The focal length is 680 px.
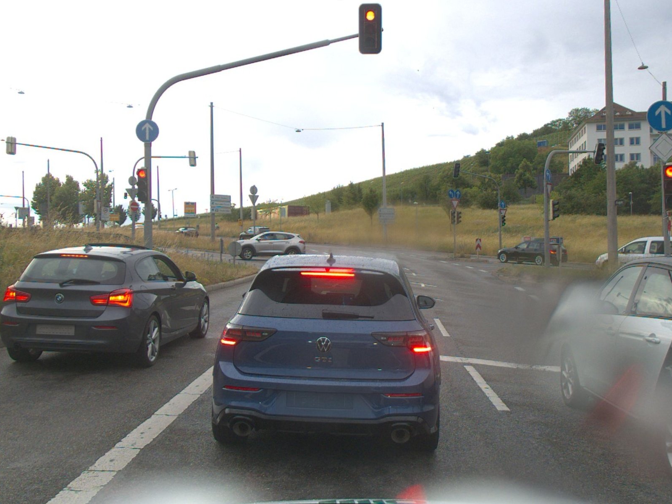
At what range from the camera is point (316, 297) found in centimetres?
489

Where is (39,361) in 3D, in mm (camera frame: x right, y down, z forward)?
(-3462, 1220, 7924)

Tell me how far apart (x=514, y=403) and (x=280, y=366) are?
333 cm

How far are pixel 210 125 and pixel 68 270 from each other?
50.3 meters

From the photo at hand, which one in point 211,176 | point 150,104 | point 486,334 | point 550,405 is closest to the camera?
point 550,405

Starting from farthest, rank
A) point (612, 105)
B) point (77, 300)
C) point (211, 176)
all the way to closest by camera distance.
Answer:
1. point (211, 176)
2. point (612, 105)
3. point (77, 300)

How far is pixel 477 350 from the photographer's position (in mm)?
10686

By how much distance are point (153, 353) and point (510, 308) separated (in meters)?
12.0

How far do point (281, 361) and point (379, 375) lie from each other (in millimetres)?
684

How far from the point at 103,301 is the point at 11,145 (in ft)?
121

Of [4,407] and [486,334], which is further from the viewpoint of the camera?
[486,334]

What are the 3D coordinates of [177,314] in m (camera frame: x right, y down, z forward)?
(-2.28, 0.87, 9.81)

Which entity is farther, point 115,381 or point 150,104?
point 150,104

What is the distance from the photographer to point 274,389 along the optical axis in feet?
15.5

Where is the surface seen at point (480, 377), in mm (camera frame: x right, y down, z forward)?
(1779, 1470, 8357)

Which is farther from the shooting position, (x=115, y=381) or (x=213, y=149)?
(x=213, y=149)

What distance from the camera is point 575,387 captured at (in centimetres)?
704

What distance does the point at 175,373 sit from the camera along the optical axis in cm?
805

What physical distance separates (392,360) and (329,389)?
1.57 ft

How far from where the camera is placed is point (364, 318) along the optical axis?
4.73 metres

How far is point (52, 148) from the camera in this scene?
4093 centimetres

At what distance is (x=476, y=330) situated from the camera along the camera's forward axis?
13500mm

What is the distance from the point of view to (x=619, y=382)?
578 centimetres
